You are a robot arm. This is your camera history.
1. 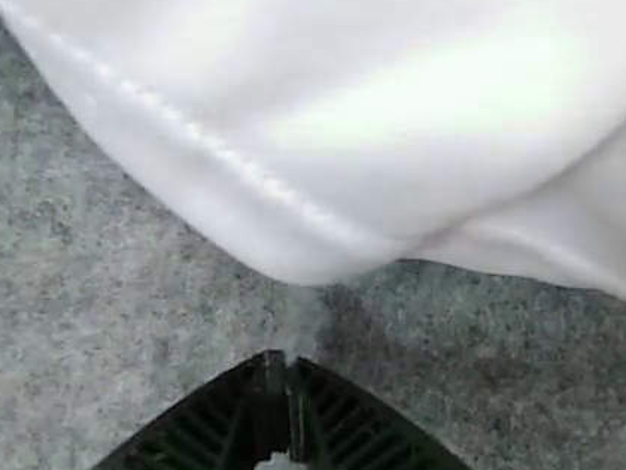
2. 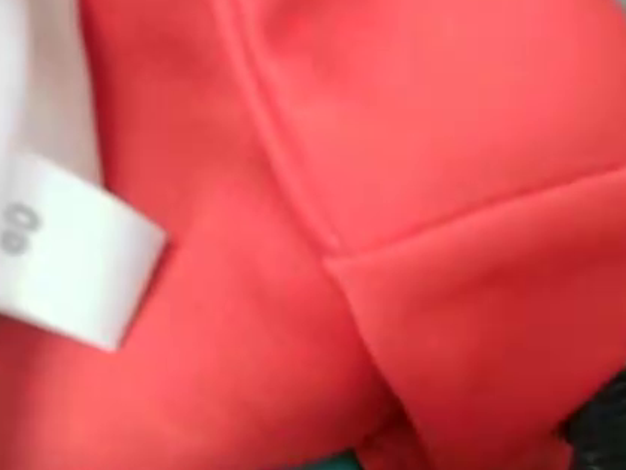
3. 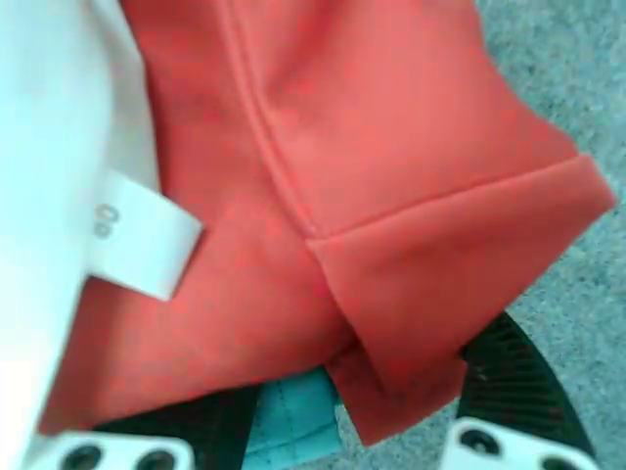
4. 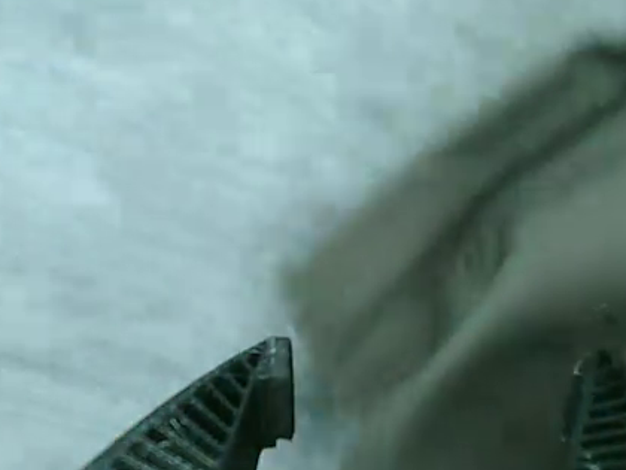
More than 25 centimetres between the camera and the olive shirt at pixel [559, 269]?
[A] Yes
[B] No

[B] No

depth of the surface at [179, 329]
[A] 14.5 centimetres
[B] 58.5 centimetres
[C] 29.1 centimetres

[A] 14.5 centimetres

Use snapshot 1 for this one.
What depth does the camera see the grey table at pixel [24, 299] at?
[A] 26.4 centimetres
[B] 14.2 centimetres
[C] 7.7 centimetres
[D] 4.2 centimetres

[B] 14.2 centimetres

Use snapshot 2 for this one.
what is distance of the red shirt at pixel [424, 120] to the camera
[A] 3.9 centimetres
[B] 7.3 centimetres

[B] 7.3 centimetres

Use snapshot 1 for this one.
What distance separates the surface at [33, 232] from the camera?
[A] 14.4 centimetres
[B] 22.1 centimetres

[A] 14.4 centimetres

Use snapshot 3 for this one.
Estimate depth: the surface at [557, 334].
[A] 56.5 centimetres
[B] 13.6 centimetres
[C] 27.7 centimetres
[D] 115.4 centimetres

[B] 13.6 centimetres

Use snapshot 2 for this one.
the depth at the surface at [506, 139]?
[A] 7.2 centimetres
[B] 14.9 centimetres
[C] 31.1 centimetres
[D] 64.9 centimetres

[A] 7.2 centimetres

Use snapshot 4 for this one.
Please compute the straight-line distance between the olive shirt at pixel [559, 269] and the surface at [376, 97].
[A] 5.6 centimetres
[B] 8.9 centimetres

[A] 5.6 centimetres

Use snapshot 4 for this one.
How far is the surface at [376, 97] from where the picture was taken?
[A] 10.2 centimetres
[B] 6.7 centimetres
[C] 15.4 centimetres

[C] 15.4 centimetres

